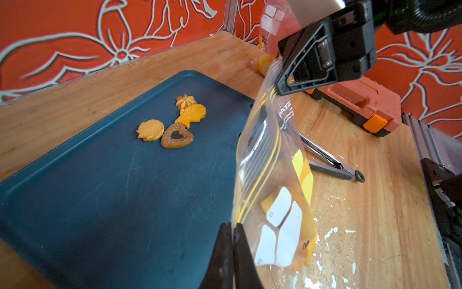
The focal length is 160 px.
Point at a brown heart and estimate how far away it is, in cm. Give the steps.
Pixel: (177, 137)
Edge pixels: (166, 148), (186, 128)
Size in the image = √((186 − 166)² + (148 − 128)²) = 28 px
Actual size ≈ 4.6 cm
Distance = focal length × actual size / size in the image = 160 × 4.6 / 28 = 26.3 cm
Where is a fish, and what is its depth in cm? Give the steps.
Pixel: (193, 113)
Edge pixels: (178, 122), (203, 106)
Size in the image = √((203 − 178)² + (122 − 106)²) = 30 px
Actual size ≈ 5.8 cm
Distance = focal length × actual size / size in the image = 160 × 5.8 / 30 = 30.9 cm
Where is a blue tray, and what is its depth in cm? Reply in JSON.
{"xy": [114, 211], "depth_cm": 20.0}
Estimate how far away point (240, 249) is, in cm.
7.3
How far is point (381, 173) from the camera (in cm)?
34.7
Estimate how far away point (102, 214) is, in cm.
19.5
